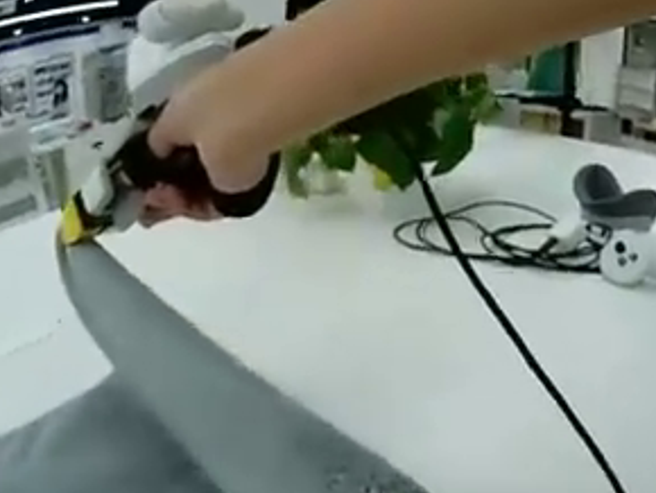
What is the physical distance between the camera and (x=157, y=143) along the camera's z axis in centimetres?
26.1

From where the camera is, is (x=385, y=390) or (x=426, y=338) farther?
(x=426, y=338)

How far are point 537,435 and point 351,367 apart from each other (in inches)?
6.62

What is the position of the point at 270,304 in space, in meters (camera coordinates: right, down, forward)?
(-0.065, 0.062, 0.526)

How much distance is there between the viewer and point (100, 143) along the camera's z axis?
2.55 meters

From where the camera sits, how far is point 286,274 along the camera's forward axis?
23.40 inches

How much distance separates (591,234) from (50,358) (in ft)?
2.36

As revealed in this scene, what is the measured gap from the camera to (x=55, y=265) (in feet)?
2.27

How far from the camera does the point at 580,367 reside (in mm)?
376

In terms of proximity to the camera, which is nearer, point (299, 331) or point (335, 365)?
point (335, 365)

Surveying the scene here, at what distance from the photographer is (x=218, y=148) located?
22.3 cm

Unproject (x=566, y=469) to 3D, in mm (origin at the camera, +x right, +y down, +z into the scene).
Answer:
(158, 153, 272)

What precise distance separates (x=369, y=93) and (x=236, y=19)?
13.2 centimetres

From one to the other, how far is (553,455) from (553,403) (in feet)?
0.20

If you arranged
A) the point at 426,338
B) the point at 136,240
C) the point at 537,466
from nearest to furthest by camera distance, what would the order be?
the point at 537,466, the point at 426,338, the point at 136,240

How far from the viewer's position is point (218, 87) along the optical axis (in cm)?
21.6

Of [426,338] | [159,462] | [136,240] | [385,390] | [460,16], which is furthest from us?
[136,240]

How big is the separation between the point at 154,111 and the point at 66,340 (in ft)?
1.12

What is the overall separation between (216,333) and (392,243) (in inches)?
11.69

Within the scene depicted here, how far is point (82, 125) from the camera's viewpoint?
281.9cm

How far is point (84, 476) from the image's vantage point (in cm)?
29.9

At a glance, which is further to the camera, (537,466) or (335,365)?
(335,365)

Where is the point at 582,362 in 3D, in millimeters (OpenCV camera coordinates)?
(228, 105, 381)
